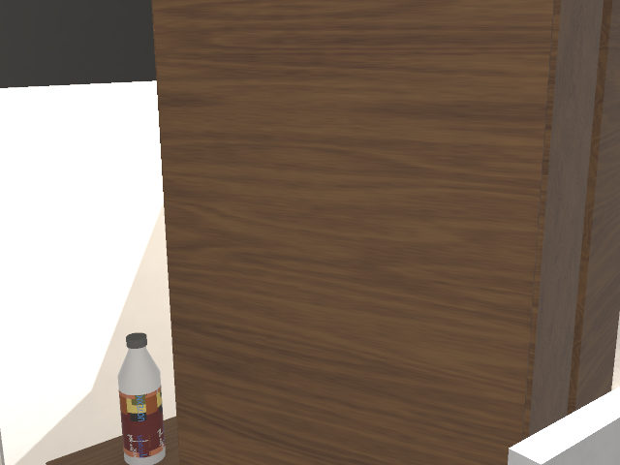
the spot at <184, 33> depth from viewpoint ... 77.5 centimetres
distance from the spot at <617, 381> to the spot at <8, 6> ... 303.9 centimetres
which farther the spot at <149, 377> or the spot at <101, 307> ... the spot at <101, 307>
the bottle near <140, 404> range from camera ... 108.3 centimetres
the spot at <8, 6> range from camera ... 330.3 centimetres
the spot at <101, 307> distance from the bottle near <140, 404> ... 31.7 centimetres
